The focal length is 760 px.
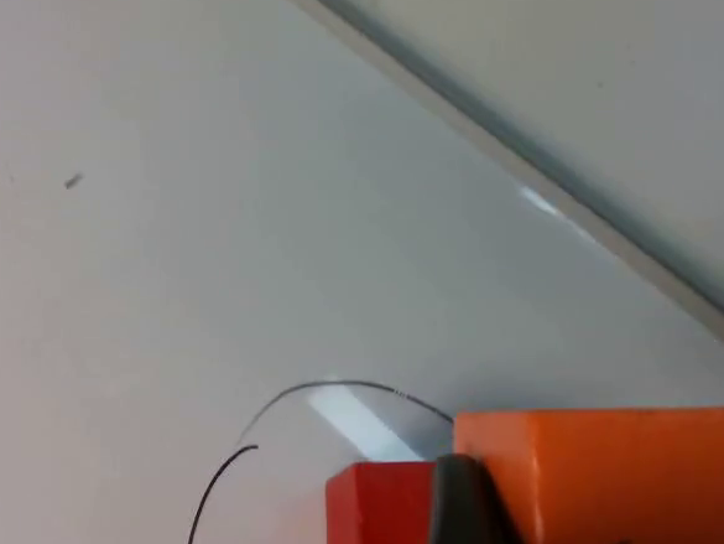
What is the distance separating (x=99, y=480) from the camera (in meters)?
0.258

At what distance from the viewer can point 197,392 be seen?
10.95 inches

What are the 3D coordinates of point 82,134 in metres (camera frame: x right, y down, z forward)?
(-0.116, -0.057, 0.318)

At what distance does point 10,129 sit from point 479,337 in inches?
8.23

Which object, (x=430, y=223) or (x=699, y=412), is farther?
(x=430, y=223)

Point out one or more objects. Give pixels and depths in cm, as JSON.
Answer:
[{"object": "red cube", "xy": [376, 521], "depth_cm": 21.8}, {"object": "orange cube", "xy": [618, 483], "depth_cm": 9.6}]

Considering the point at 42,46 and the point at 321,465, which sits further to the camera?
the point at 42,46

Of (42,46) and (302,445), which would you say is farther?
(42,46)

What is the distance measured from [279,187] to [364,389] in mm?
95

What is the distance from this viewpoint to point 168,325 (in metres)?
0.288

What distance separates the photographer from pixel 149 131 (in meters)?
0.325

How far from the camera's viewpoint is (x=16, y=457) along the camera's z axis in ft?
0.842

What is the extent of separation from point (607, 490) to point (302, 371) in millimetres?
201

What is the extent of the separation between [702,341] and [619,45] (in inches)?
6.67

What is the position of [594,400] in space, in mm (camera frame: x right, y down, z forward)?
(94, 52, 308)

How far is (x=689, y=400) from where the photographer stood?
31.7 centimetres

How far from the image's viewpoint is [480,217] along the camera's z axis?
33.7 centimetres

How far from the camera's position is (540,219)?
343mm
